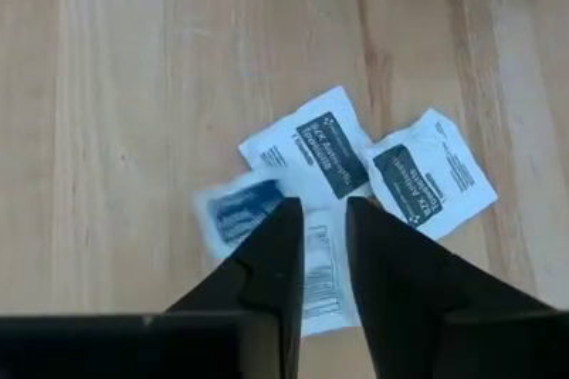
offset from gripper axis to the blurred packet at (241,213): 2.6 centimeters to the left and 4.2 centimeters down
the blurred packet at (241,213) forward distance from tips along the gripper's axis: 7.3 centimeters
